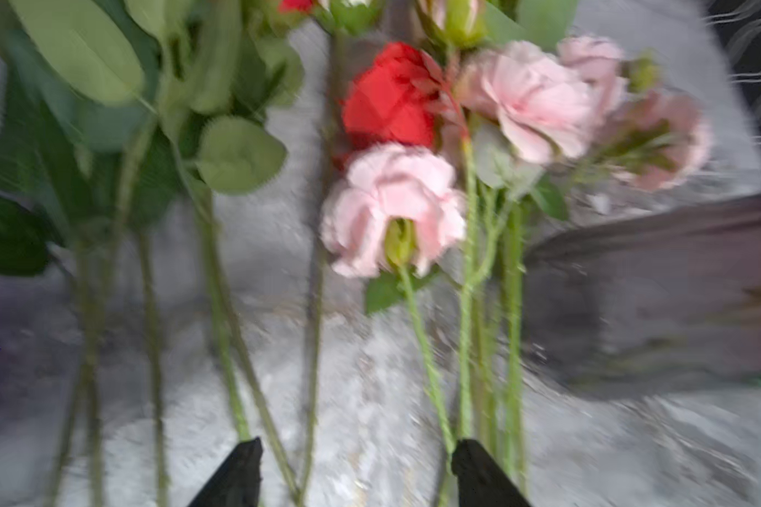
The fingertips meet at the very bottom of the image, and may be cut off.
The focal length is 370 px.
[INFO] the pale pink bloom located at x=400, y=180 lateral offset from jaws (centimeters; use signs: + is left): -2
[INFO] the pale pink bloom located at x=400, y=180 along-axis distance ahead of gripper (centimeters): 11
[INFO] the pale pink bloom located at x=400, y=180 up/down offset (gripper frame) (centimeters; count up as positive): 4
